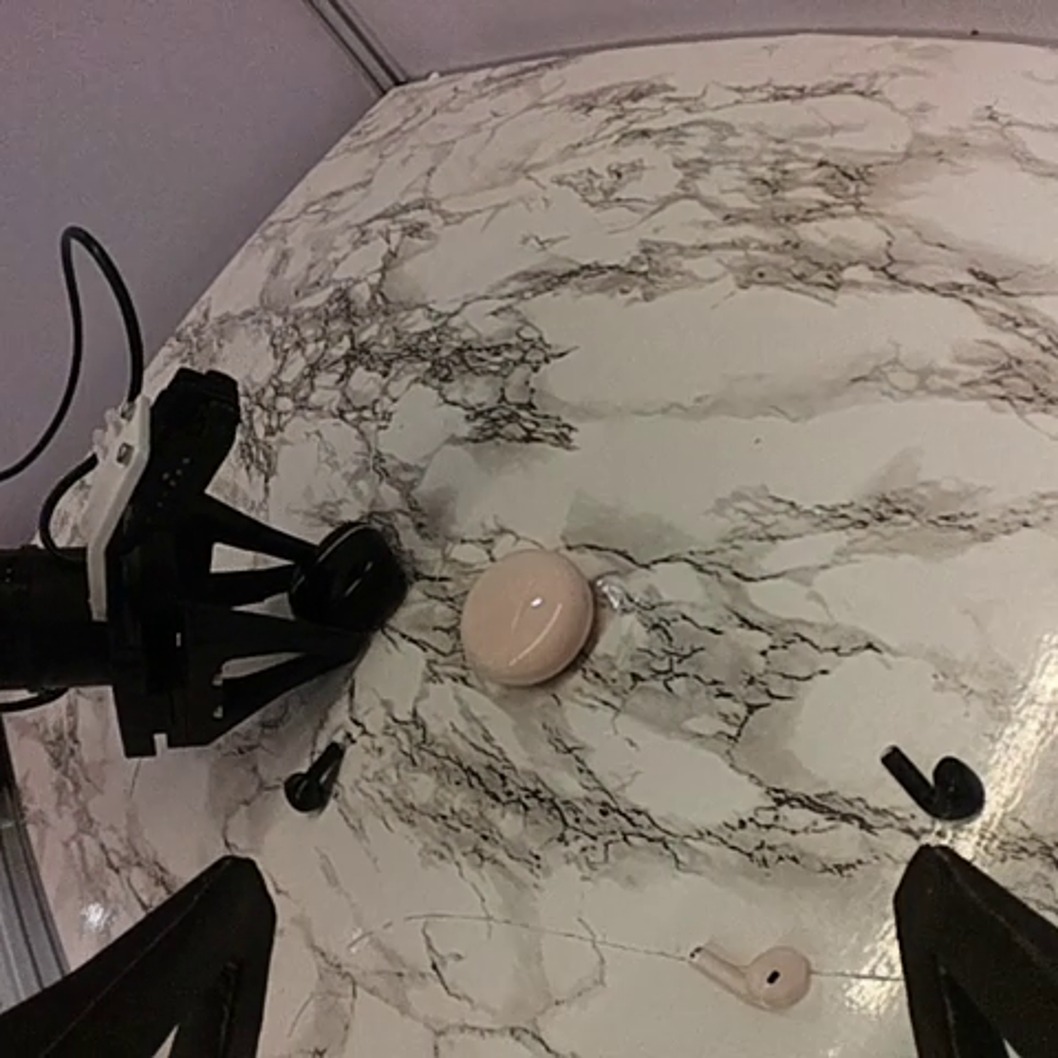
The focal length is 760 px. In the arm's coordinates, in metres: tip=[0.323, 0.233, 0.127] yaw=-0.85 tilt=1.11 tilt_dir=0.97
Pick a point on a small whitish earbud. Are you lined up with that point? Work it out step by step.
Small whitish earbud: pixel (772, 981)
Where the gripper would land if it went straight down: (784, 932)
Error right in the image ≈ -0.004 m
Error up in the image ≈ -0.014 m
Image right, in the arm's axes = (cos(yaw), sin(yaw)) = (cos(-0.85), sin(-0.85)) = (0.660, -0.751)
Image up, in the arm's axes = (-sin(yaw), cos(yaw)) = (0.751, 0.660)
Move = error right × image right + error up × image up = -0.004 × (0.660, -0.751) + (-0.014) × (0.751, 0.660) = (-0.013, -0.006) m
Goal = tip + move = (0.323, 0.233) + (-0.013, -0.006) = (0.310, 0.227) m
Distance to move = √((-0.013)² + (-0.006)²) = 0.014 m
Lined up (within 0.02 m)? 0.014 < 0.02, so yes
